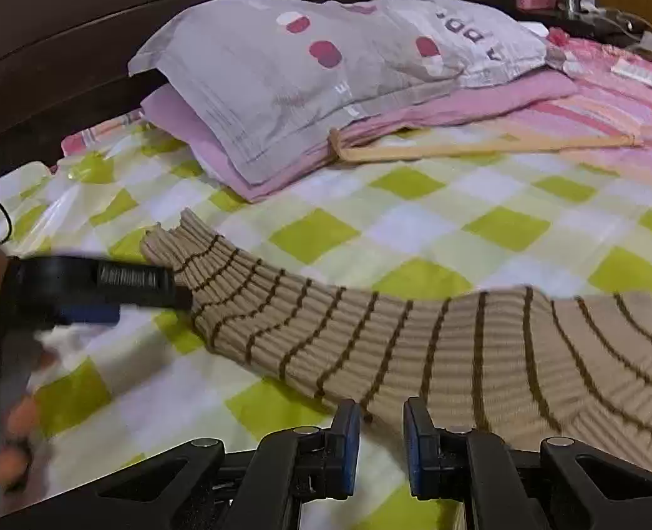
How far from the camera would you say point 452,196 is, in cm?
41.0 cm
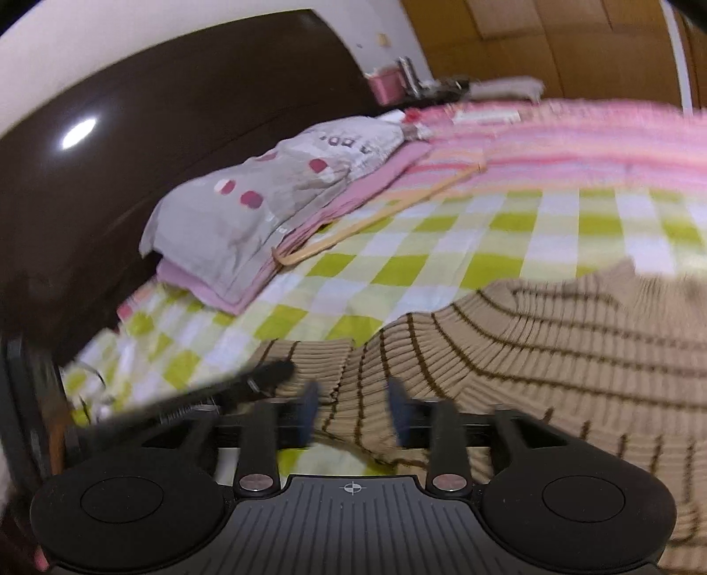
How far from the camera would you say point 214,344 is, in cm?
41.8 cm
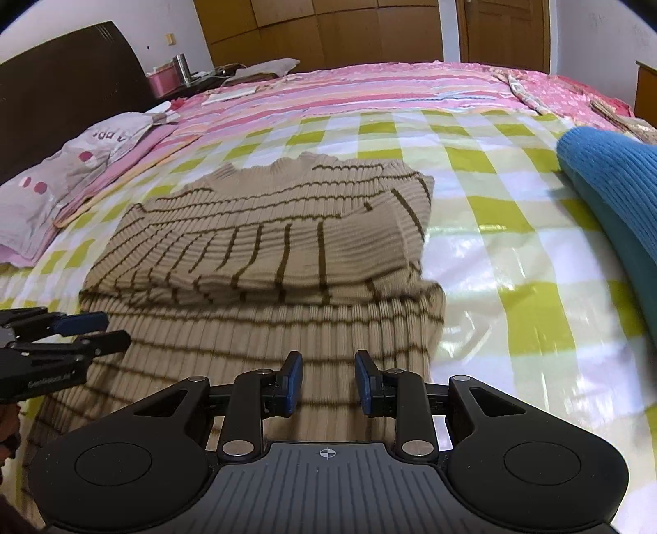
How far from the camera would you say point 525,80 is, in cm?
66.6 cm
